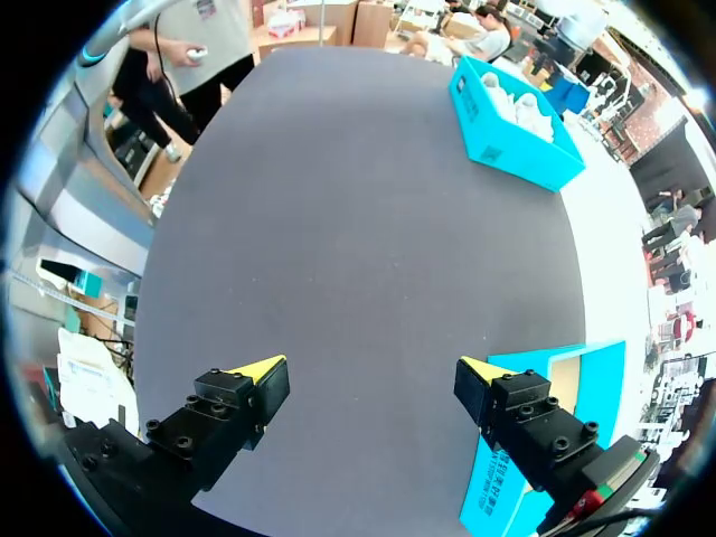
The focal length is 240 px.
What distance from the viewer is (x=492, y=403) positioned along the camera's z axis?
7.2 centimetres

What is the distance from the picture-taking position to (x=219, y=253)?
327mm

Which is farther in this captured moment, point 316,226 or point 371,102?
point 371,102

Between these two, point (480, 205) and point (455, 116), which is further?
point (455, 116)

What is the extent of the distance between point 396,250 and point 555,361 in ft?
1.32

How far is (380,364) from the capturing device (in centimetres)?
32.1

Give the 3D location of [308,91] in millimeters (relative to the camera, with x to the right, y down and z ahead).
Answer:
(-170, -478, 458)

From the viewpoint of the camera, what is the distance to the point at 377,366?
12.58 inches

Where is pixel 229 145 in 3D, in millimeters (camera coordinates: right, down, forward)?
(-311, -280, 385)

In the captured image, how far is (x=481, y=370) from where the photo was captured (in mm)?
92

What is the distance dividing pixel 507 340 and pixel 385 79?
726 millimetres

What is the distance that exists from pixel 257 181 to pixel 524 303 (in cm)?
54.5

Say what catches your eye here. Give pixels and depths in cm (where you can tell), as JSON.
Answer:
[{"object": "teal wall", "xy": [489, 481]}, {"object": "shoebox", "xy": [509, 124], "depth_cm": 32.9}]

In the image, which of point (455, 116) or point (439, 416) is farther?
point (455, 116)

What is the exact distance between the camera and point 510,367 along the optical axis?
0.996 ft

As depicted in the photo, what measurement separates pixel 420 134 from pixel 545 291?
433 millimetres

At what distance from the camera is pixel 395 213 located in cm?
38.7

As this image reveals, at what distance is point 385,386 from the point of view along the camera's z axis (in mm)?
313
